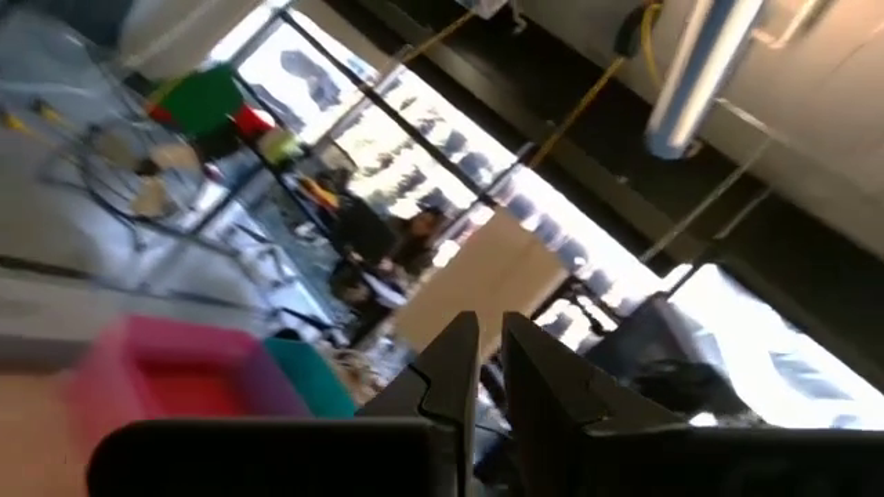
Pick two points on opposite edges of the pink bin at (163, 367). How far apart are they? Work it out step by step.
Actual span ≈ 20.0 cm
Edge pixels: (65, 391), (271, 358)
Apparent span = √((271 − 65)² + (391 − 358)²) = 209 px
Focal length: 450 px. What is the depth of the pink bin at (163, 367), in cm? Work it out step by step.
Distance = focal length × actual span ÷ apparent span = 450 × 20.0 ÷ 209 = 43.1 cm
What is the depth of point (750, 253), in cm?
325.2
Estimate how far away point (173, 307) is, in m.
2.237
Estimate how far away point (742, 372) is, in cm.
313.6
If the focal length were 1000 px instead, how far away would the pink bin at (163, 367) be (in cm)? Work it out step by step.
Distance = focal length × actual span ÷ apparent span = 1000 × 20.0 ÷ 209 = 95.7 cm
